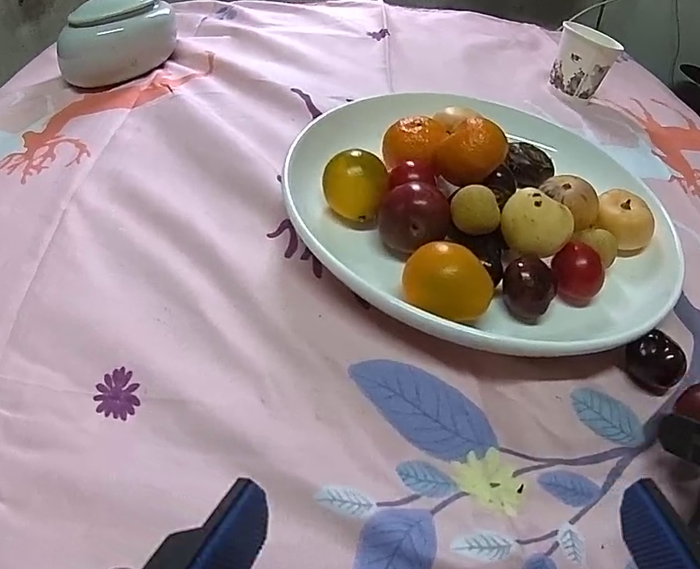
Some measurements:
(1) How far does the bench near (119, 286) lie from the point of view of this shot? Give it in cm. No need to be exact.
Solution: 26
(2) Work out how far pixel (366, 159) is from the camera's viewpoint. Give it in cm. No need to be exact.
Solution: 28
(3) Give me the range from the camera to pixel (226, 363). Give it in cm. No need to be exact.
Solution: 23
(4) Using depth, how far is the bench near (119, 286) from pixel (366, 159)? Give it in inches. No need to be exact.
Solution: 6
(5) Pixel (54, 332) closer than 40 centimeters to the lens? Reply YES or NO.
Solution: YES.
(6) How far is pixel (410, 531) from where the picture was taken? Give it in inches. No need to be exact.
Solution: 7
